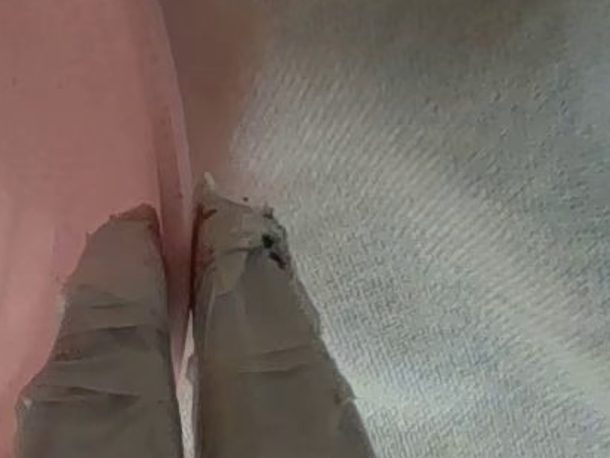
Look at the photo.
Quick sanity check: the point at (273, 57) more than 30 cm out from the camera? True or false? False.
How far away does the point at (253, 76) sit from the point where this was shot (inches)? 5.2
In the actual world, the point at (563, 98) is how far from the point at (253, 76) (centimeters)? 3.9
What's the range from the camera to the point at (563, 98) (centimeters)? 12.1
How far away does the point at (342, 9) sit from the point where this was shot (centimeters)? 12.6
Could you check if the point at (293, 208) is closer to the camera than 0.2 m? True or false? True.
